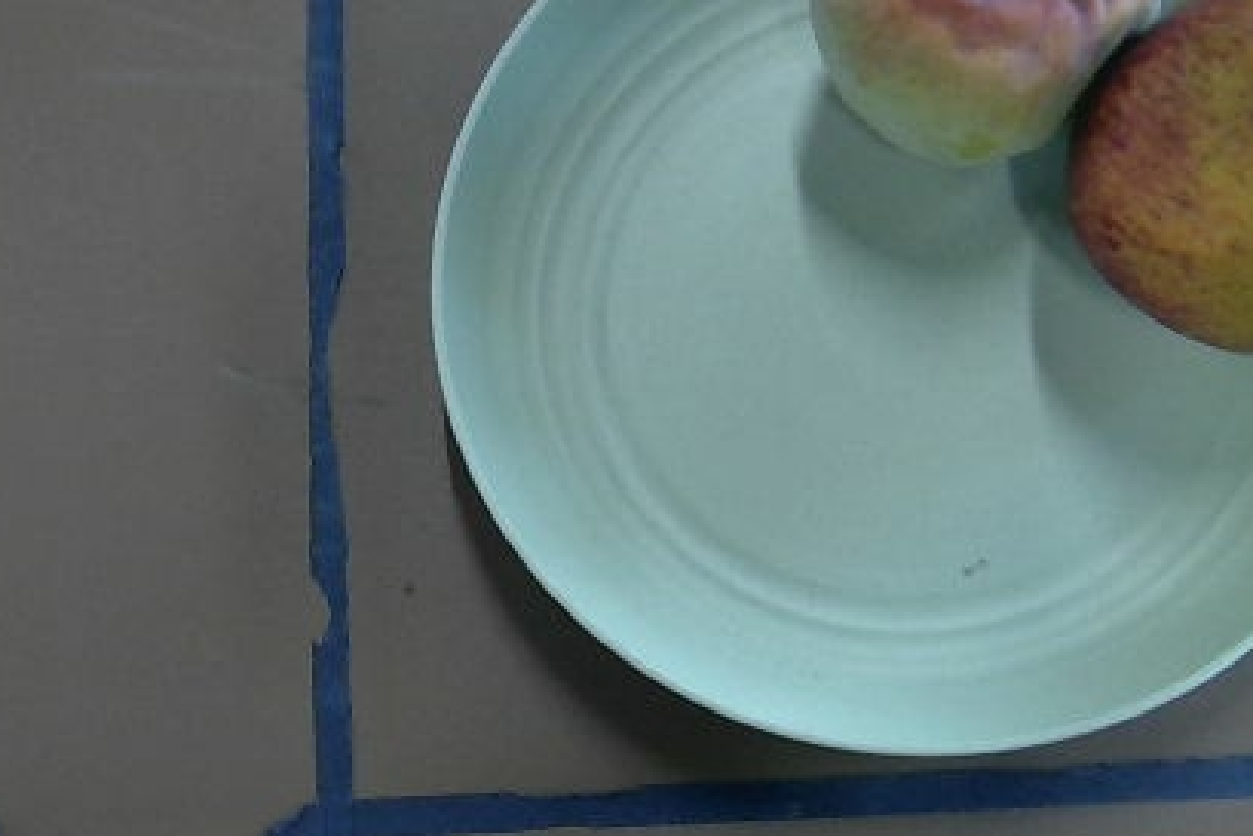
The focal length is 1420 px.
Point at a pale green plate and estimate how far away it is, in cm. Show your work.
Location: (813, 418)
Edges: (502, 50), (1212, 676)
Size in the image = sqrt((1212 - 502)^2 + (676 - 50)^2) = 947 px
Actual size ≈ 22.1 cm
Distance = focal length * actual size / size in the image = 1420 * 22.1 / 947 = 33.1 cm
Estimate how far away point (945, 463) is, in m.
0.346
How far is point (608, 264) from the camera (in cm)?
35.7
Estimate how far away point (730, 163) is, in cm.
36.0
